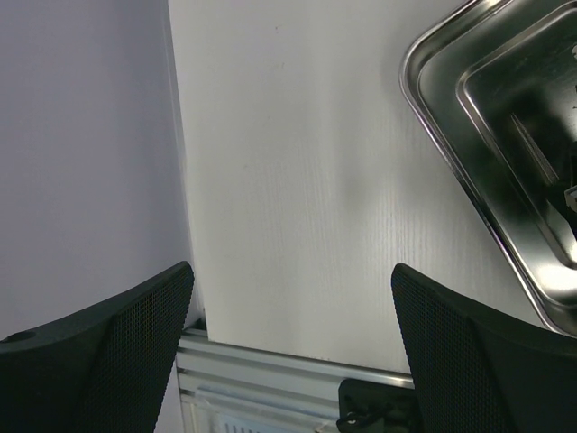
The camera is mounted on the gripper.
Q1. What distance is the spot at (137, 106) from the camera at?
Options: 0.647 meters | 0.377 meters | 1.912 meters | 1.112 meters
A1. 0.377 meters

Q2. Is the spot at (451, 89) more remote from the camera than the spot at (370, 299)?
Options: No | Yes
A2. No

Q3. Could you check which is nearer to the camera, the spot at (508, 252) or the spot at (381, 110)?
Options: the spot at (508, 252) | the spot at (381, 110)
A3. the spot at (508, 252)

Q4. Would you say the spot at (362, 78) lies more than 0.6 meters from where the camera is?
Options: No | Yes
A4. No

